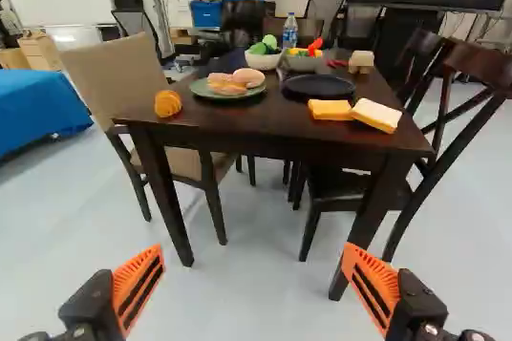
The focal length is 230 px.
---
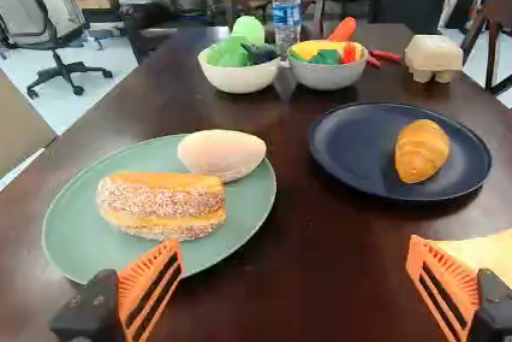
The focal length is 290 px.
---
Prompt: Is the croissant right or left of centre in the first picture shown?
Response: left

